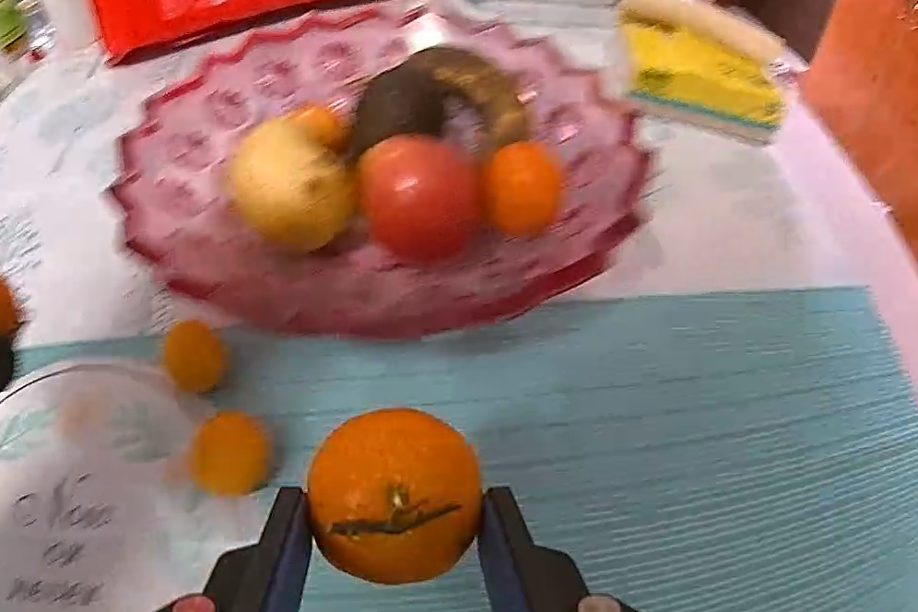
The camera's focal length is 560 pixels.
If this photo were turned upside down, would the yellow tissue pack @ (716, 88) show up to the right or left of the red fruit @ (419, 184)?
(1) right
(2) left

2

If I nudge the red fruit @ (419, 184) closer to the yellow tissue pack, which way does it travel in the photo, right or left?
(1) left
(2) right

2

